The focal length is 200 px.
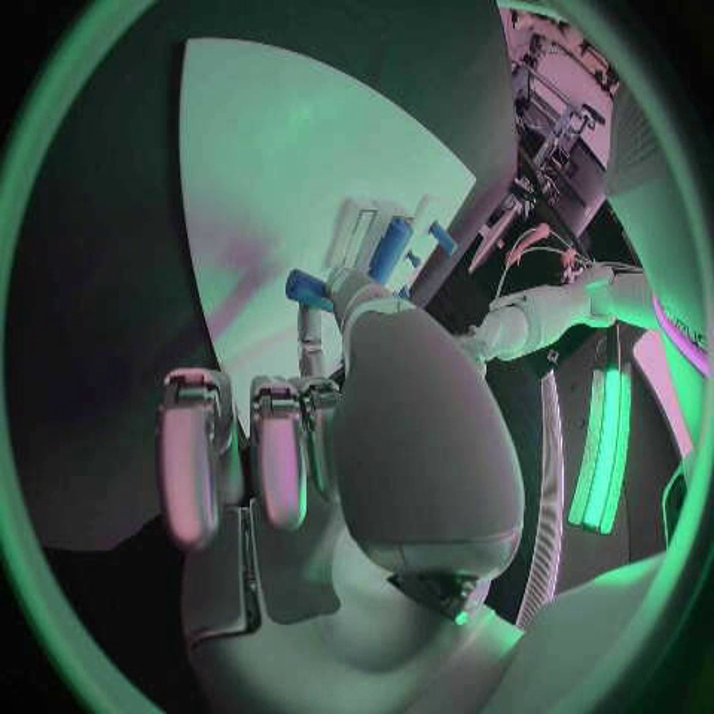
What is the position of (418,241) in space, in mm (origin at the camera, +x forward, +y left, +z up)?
(258, -95, 131)

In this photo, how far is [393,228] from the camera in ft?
0.520

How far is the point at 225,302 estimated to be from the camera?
4.65 inches

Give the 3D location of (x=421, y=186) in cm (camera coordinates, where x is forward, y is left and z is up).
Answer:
(17.5, -7.4, 14.4)

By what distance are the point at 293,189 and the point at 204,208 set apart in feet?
0.169

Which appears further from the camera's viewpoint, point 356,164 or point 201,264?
point 356,164

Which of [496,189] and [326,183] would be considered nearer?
[326,183]

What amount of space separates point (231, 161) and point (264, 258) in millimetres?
57

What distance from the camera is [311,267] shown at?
0.159 metres

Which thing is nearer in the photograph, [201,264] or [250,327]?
[201,264]

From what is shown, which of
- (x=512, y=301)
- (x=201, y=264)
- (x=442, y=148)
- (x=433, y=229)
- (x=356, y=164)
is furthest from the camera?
(x=512, y=301)

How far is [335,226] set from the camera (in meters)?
0.145

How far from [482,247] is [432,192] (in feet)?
5.873

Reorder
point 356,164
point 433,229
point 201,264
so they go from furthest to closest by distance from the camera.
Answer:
point 433,229 > point 356,164 > point 201,264

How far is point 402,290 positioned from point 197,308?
32.0 cm

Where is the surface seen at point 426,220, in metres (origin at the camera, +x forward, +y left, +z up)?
(0.230, -0.098, 0.143)

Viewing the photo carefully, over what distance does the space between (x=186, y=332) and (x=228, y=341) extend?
36mm

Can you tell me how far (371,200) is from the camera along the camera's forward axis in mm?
148

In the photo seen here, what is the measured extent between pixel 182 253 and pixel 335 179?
9.9cm

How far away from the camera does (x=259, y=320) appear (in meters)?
0.156

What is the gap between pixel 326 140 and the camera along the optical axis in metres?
0.088

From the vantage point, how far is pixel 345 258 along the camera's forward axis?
6.40 inches

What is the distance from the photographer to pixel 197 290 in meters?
0.098
